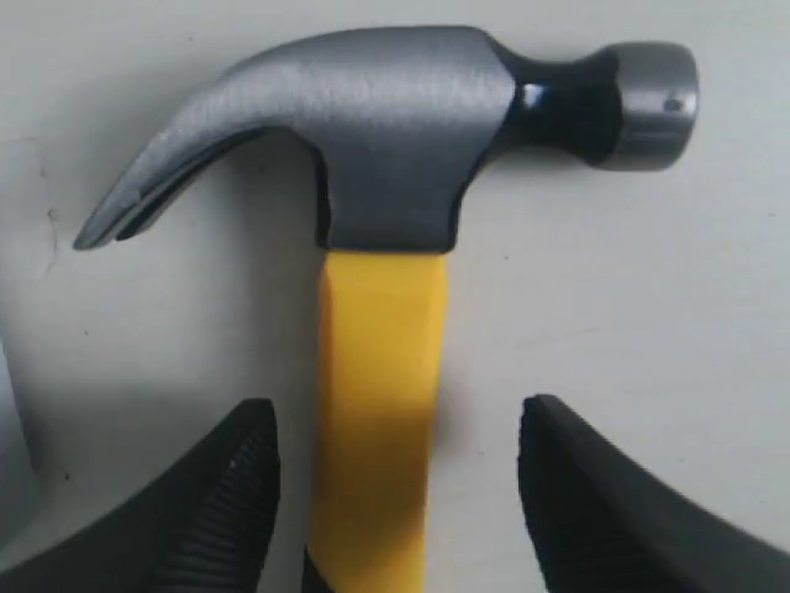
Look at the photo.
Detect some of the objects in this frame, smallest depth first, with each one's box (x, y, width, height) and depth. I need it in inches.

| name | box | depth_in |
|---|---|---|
| yellow claw hammer | [75, 27, 622, 566] | 4.0 |
| gray metal object | [75, 27, 621, 225] | 4.0 |

